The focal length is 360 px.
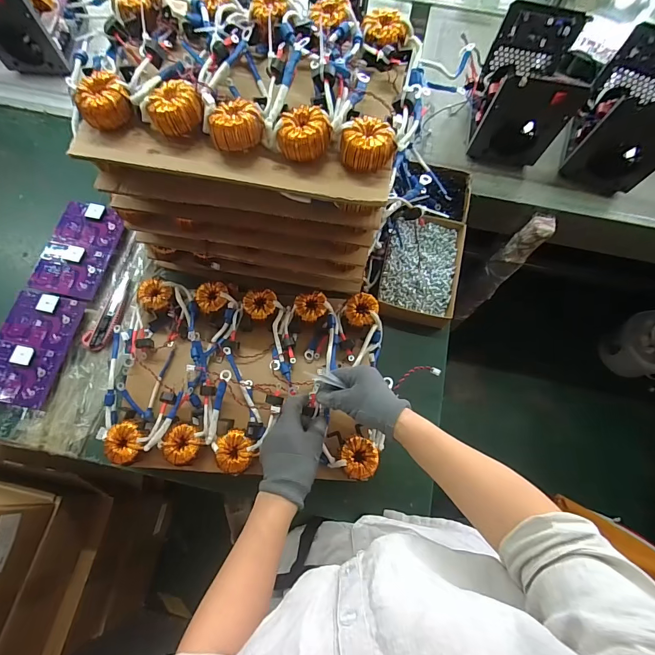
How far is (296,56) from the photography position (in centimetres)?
44.1

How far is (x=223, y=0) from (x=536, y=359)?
1410mm

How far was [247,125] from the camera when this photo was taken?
41.8 centimetres

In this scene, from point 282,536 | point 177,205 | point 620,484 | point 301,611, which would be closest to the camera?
point 301,611

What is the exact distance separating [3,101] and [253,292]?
82.1cm

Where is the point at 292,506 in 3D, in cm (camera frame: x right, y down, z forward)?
(-4.5, 21.9, 43.1)

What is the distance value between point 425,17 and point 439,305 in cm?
84.4

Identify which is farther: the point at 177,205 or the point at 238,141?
the point at 177,205

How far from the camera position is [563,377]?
1.420 m

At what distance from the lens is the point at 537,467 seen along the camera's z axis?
4.453 feet

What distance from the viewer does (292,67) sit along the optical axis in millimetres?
439

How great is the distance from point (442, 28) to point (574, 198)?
1.882 ft

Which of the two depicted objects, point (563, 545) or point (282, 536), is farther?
point (282, 536)

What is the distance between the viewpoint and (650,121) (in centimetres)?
68.5

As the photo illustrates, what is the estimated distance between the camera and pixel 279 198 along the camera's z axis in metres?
0.482

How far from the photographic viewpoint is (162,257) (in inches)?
25.36

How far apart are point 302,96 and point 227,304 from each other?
319 millimetres

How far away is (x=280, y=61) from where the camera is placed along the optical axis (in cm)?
43.9

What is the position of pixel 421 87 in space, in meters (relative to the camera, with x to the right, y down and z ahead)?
(0.117, -0.301, 0.481)

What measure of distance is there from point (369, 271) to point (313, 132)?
0.311 meters

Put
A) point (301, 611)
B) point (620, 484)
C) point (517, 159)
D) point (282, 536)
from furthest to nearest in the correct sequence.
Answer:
point (620, 484) → point (517, 159) → point (282, 536) → point (301, 611)

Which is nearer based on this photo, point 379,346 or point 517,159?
point 379,346

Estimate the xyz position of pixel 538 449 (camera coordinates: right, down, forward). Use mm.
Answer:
(783, 461, 1372)
